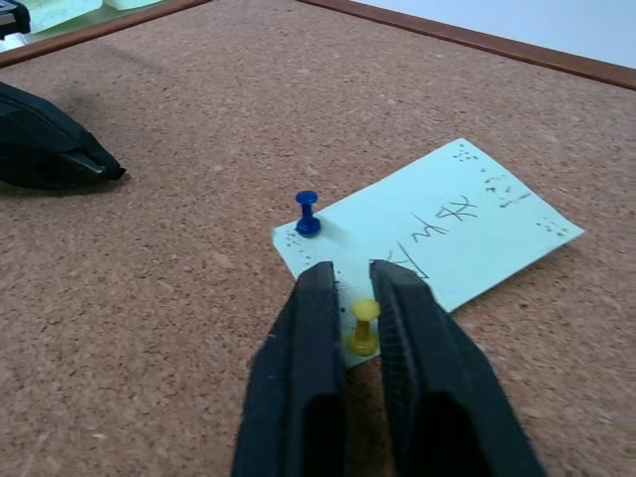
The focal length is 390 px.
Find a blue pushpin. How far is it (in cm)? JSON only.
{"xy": [307, 214], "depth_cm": 11.7}
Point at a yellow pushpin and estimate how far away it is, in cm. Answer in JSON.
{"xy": [363, 326], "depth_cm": 9.2}
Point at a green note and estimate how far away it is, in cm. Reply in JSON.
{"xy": [438, 234], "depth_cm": 11.7}
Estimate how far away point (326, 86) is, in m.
0.189
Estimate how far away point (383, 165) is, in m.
0.145
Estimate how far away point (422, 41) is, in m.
0.224
